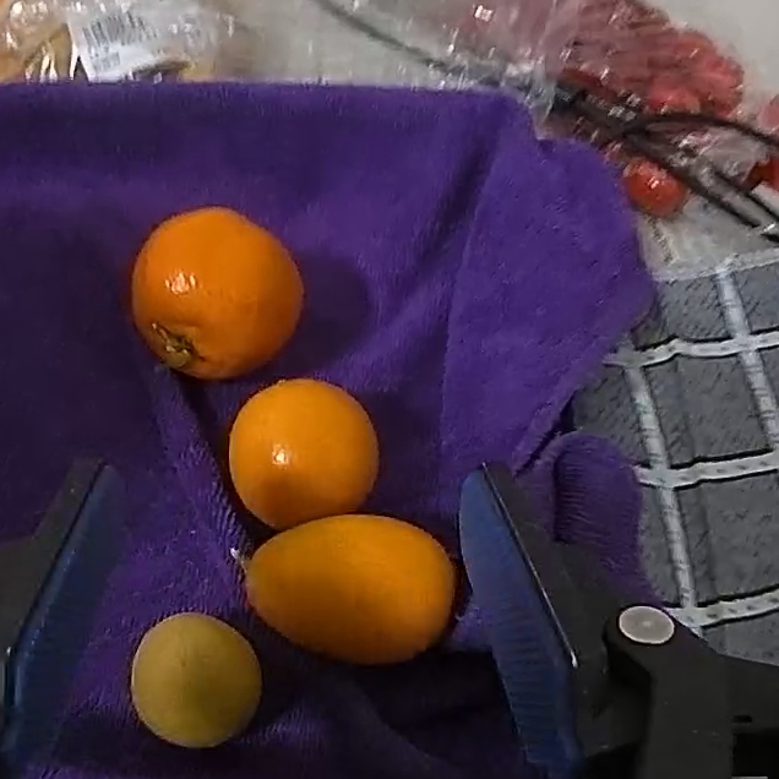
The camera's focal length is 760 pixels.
1. If crop_x is updated from the red cherry tomato seen at (x=654, y=189)'s center x to the smooth oval orange seen at (x=218, y=294)'s center x, does the crop move toward the left or right?
Left.
2. After a quarter turn clockwise, is the smooth oval orange seen at (x=218, y=294) above or below the red cherry tomato seen at (x=654, y=189)?
Above.
